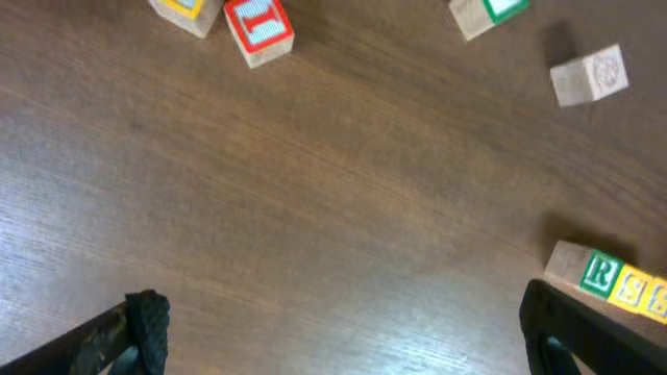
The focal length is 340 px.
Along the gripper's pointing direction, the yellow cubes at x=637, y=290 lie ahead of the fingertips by 12 centimetres.
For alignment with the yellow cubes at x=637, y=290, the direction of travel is right.
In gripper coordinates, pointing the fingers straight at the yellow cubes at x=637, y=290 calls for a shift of 23 centimetres right and 11 centimetres down.
